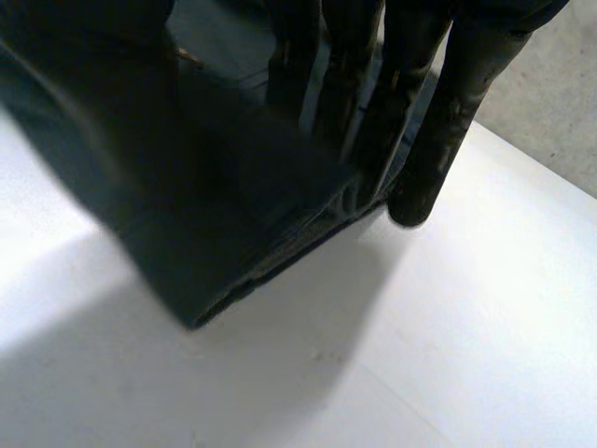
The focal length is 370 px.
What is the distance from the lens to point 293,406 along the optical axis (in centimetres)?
11.0

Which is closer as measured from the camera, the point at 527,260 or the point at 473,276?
the point at 473,276

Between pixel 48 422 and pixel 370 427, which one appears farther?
pixel 370 427

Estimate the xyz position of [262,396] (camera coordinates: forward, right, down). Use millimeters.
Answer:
(109, -10, 52)

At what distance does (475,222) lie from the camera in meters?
0.256

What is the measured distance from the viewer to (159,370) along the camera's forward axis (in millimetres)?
102

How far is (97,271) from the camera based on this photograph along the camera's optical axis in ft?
0.378

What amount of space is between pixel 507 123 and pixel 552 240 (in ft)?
1.026

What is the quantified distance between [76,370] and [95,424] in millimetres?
15

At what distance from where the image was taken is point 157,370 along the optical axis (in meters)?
0.102

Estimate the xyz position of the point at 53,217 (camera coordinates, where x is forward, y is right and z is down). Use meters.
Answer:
(0.122, -0.081, -0.001)

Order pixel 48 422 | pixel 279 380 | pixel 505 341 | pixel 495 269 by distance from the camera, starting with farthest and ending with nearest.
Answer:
pixel 495 269, pixel 505 341, pixel 279 380, pixel 48 422

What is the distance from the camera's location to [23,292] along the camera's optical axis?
104 millimetres

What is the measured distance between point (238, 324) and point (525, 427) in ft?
0.396

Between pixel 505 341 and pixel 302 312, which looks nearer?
pixel 302 312

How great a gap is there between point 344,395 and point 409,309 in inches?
2.20

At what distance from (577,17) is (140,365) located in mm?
623

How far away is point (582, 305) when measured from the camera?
0.768 feet

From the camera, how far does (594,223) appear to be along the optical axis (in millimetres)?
395

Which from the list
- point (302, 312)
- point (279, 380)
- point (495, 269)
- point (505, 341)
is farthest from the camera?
point (495, 269)

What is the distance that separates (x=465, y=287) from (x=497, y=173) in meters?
0.249

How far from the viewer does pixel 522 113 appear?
53.3cm

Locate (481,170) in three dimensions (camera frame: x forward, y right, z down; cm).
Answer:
(36.7, 18.7, -5.1)
